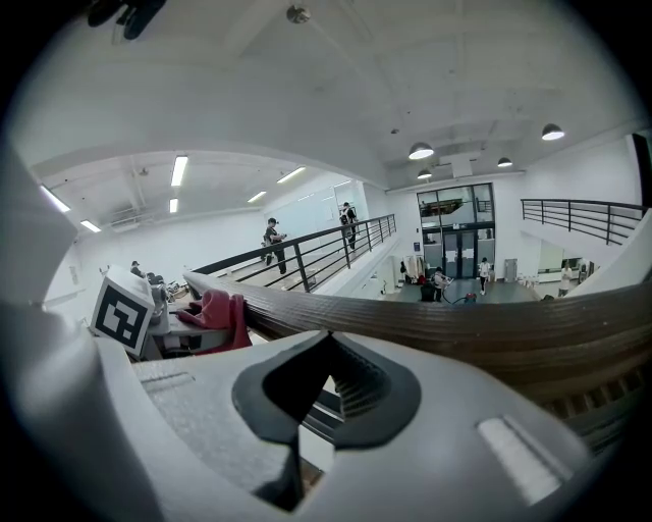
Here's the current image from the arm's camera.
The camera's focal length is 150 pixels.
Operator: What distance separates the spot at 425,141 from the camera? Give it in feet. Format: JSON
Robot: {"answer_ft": 12.9}
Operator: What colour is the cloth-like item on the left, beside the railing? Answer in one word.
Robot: Red
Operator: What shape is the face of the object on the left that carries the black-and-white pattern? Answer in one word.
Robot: Square
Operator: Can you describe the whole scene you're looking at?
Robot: I'm looking out over a bright, white-walled indoor space with an upper level edged by dark railings and a lower floor beyond. Several people are standing around, and there are tall glass doors at the far side. My gripper is in the foreground, next to a long brown handrail.
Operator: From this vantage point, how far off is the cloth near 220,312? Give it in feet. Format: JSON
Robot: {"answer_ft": 0.6}
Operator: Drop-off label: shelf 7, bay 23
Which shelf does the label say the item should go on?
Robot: Shelf 7
